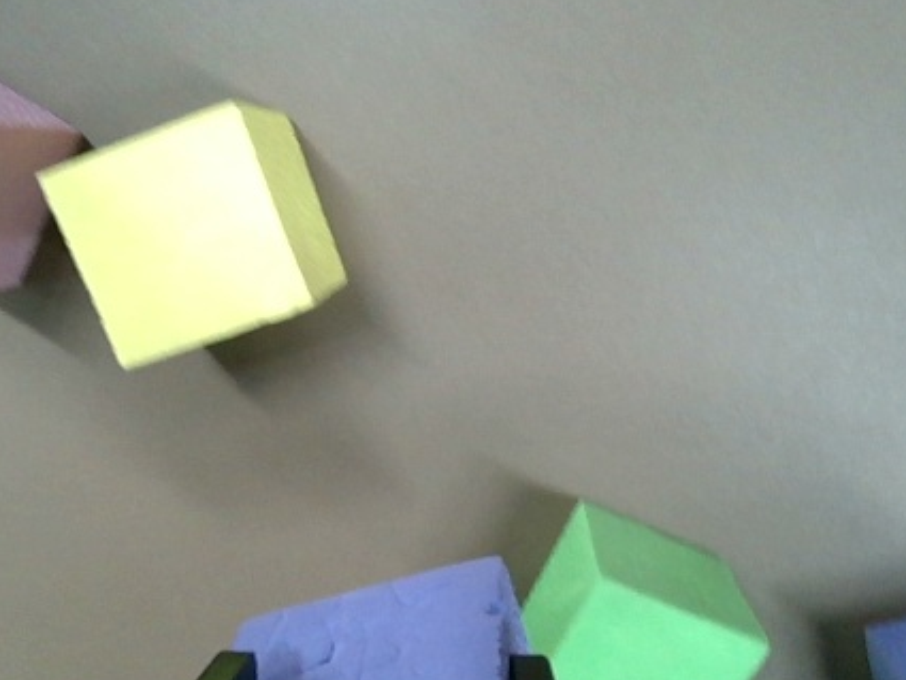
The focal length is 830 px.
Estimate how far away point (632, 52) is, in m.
0.266
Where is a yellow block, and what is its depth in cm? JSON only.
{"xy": [195, 229], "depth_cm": 23.6}
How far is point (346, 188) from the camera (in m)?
0.287
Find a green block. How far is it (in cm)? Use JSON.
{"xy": [649, 634], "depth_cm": 26.0}
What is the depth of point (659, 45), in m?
0.265
